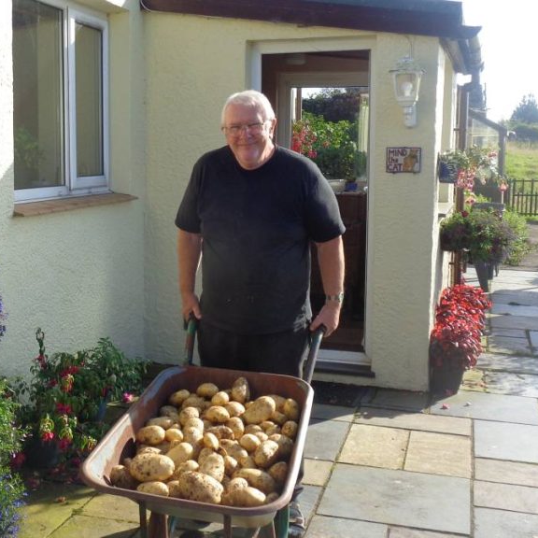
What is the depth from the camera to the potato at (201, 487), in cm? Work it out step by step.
Opposite edges: (179, 483), (223, 491)
Actual size parallel to the image plane ≈ 14.1 cm
Size in the image = √((223 - 179)² + (491 - 483)²) = 45 px
Focal length ≈ 850 px
Depth = focal length × actual size / size in the image = 850 × 14.1 / 45 = 266.3 cm
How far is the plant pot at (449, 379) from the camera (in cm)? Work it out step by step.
Opposite edges: (429, 380), (463, 380)
Actual size parallel to the image plane ≈ 24.7 cm
Size in the image = 463 - 429 = 34 px
Depth = focal length × actual size / size in the image = 850 × 24.7 / 34 = 617.5 cm
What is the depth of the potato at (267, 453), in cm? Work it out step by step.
Opposite edges: (266, 440), (266, 468)
Actual size parallel to the image plane ≈ 9.5 cm
Size in the image = 468 - 440 = 28 px
Depth = focal length × actual size / size in the image = 850 × 9.5 / 28 = 288.4 cm
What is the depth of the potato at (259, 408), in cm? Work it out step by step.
Opposite edges: (245, 410), (276, 410)
Actual size parallel to the image plane ≈ 11.6 cm
Size in the image = 276 - 245 = 31 px
Depth = focal length × actual size / size in the image = 850 × 11.6 / 31 = 318.1 cm
